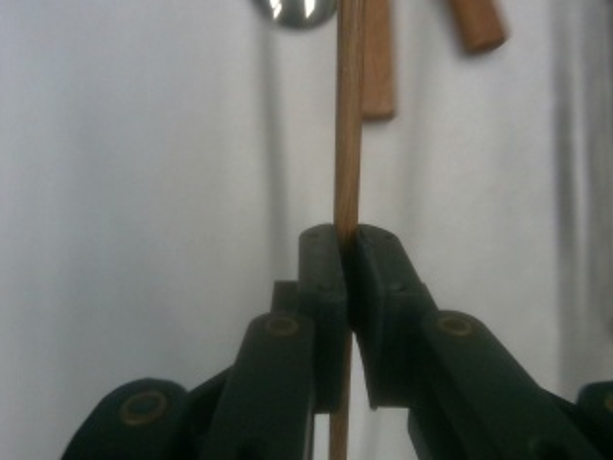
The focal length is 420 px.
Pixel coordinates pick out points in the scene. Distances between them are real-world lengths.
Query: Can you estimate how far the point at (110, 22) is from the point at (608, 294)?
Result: 0.213 meters
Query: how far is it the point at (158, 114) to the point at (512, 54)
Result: 0.135 meters
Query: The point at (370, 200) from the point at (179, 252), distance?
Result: 0.072 meters
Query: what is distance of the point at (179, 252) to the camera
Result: 0.151 meters
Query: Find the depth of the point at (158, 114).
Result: 0.151 meters
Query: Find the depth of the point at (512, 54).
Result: 0.158 meters
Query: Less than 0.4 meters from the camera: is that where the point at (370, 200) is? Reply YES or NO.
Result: YES
